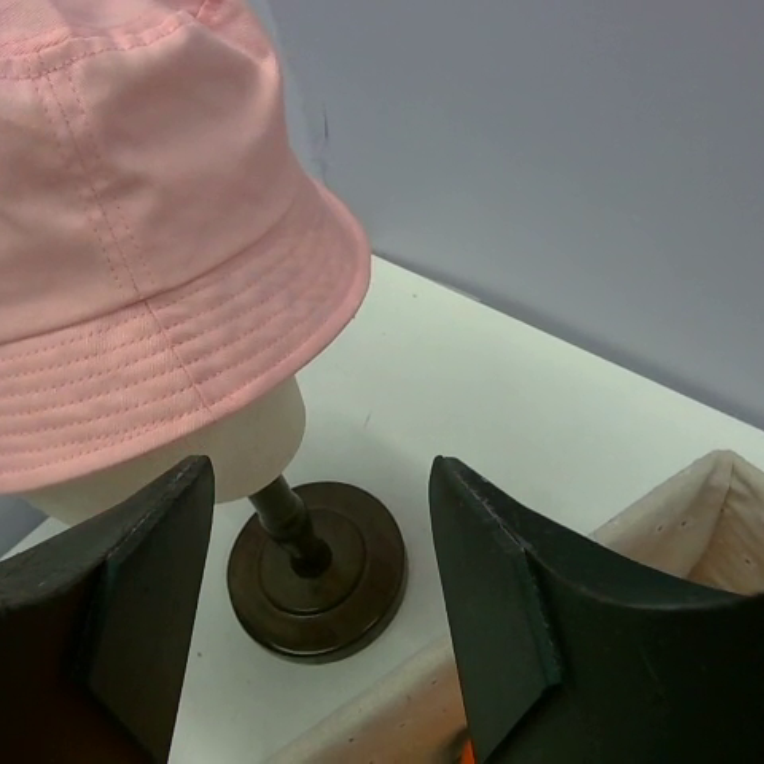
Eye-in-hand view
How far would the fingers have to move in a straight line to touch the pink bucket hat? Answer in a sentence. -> Right now, the pink bucket hat is 10.6 cm from the gripper tips.
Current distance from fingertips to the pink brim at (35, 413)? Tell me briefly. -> The pink brim lies roughly 11.0 cm from the fingertips.
